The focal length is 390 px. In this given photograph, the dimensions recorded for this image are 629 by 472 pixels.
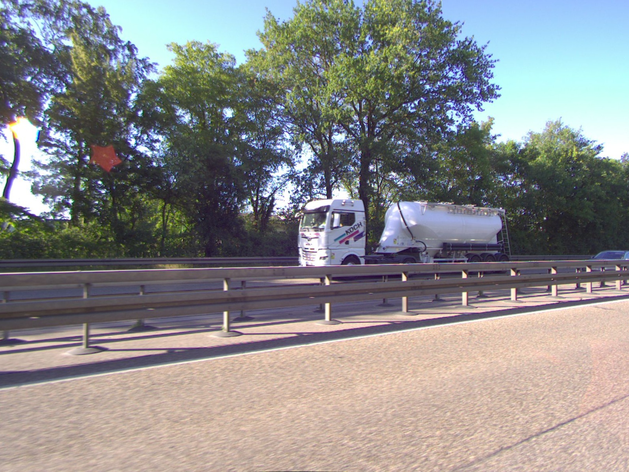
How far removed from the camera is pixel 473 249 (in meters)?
23.1

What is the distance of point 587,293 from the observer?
448 inches

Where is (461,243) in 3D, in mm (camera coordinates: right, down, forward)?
(8110, 412, 21740)

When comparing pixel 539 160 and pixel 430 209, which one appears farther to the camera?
pixel 539 160

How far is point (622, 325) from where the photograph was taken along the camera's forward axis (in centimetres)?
717

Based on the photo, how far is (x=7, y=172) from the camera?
26725 mm

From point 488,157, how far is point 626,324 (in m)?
34.4

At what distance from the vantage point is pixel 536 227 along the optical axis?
133ft

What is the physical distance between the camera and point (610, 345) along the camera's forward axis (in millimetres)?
5812

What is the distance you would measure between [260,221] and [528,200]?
26665 mm

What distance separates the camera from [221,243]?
2353 cm

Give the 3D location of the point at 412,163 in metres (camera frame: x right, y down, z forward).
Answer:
(6.75, -4.81, 27.11)

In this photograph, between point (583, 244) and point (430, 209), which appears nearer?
point (430, 209)

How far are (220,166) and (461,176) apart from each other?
941 inches

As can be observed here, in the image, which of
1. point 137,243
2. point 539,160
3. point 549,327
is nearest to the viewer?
point 549,327

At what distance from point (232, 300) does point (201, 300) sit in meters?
0.47

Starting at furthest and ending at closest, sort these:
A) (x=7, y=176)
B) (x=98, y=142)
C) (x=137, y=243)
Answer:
(x=7, y=176)
(x=137, y=243)
(x=98, y=142)

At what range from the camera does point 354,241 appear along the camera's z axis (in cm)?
1765

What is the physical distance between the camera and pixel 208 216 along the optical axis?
882 inches

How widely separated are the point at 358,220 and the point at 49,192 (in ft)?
49.5

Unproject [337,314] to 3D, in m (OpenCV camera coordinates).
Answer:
(0.47, 1.55, 7.95)

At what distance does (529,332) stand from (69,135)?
73.8 feet
